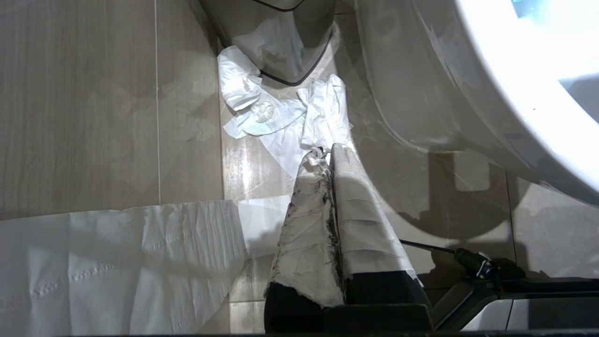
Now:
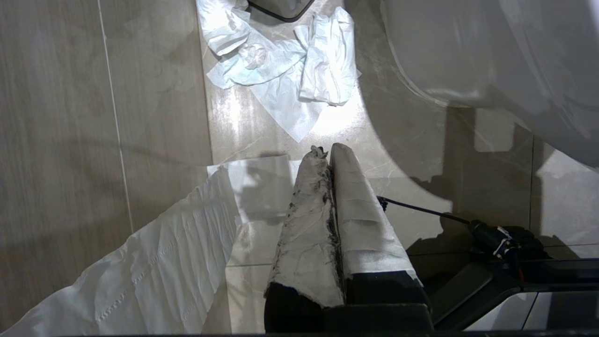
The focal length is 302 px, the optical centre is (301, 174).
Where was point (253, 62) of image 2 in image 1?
[262, 117]
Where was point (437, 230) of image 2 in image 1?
[429, 265]
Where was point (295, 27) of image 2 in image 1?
[298, 90]
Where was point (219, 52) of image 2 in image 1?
[235, 108]
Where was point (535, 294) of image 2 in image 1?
[511, 301]
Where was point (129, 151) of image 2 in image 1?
[164, 173]
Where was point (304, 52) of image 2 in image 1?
[305, 109]
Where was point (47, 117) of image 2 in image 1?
[119, 134]
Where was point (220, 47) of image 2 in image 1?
[236, 104]
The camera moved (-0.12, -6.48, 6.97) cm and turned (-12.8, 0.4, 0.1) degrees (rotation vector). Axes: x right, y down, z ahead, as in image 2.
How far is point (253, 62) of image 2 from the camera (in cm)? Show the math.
Same point in image 1: (262, 117)
Lens distortion: small
With the camera's turn undone = (262, 117) rotated by (12.8, -0.4, -0.1) degrees = (257, 43)
Disparity in y = 43 − 62 = -19 px
Pixels from centre = 43 − 174 = -131 px
Depth = (focal length × move down − pixels from centre × move ahead) ÷ disparity = (302 × (-6.48) − (-131) × 6.97) ÷ (-19) = (-1956.96 − (-913.07)) ÷ (-19) = -1043.89 ÷ (-19) = 54.9 cm
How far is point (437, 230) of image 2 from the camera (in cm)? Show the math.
Same point in image 1: (429, 265)
Lens distortion: small
With the camera's turn undone = (429, 265) rotated by (12.8, -0.4, -0.1) degrees = (422, 195)
Disparity in y = 195 − 230 = -35 px
Pixels from centre = 195 − 174 = 21 px
Depth = (focal length × move down − pixels from centre × move ahead) ÷ disparity = (302 × (-6.48) − 21 × 6.97) ÷ (-35) = (-1956.96 − 146.37) ÷ (-35) = -2103.33 ÷ (-35) = 60.1 cm
